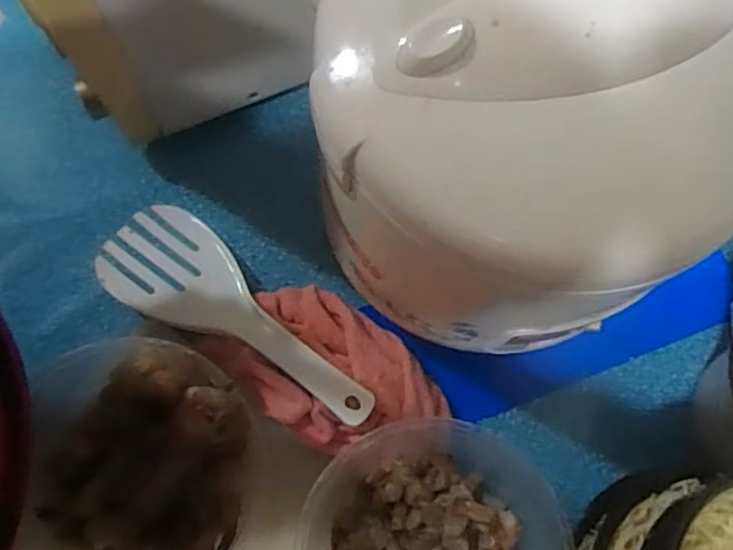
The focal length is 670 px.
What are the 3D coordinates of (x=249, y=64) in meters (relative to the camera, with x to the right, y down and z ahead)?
(-0.090, -0.163, 0.519)

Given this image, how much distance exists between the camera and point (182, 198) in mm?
569

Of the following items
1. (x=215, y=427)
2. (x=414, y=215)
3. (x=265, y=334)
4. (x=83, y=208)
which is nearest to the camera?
(x=414, y=215)

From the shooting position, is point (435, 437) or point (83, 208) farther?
point (83, 208)

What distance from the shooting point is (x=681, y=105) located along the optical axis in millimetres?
315

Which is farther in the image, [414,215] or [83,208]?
[83,208]

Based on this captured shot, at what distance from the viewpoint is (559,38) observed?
0.302 meters

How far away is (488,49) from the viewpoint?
0.995 feet

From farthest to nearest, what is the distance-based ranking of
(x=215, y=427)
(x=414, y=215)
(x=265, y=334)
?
1. (x=265, y=334)
2. (x=215, y=427)
3. (x=414, y=215)

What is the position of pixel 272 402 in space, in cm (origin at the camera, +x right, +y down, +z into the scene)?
(-6.8, 9.2, 48.8)

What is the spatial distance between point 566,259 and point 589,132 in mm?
59

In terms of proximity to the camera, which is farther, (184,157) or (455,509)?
(184,157)

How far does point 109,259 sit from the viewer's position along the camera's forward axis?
0.545 m

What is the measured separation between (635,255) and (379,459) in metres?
0.261

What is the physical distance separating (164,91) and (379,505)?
346 mm

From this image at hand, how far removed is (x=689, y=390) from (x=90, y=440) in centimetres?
45.0

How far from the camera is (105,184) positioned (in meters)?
0.572

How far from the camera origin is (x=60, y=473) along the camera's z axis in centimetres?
44.4

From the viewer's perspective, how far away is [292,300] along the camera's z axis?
21.08 inches

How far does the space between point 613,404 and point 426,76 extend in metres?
0.349

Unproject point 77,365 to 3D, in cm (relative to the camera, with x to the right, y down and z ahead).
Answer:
(-18.6, 5.8, 43.3)

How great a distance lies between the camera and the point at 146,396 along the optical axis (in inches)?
15.84

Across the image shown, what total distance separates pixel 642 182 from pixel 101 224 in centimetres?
42.9
